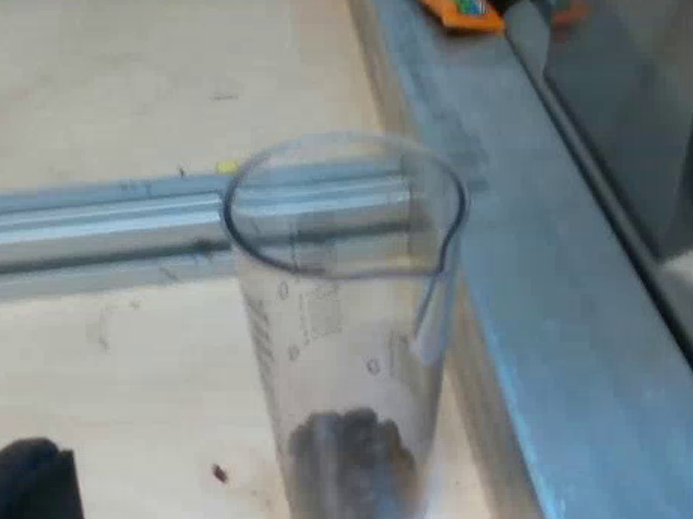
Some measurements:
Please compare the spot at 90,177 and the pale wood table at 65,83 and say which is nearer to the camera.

The spot at 90,177

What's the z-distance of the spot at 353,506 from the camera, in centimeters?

23 cm

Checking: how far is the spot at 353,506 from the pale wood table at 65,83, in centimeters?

31 cm

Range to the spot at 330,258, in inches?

9 in

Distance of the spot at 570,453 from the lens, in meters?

0.22 m

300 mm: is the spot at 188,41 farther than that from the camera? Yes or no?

Yes

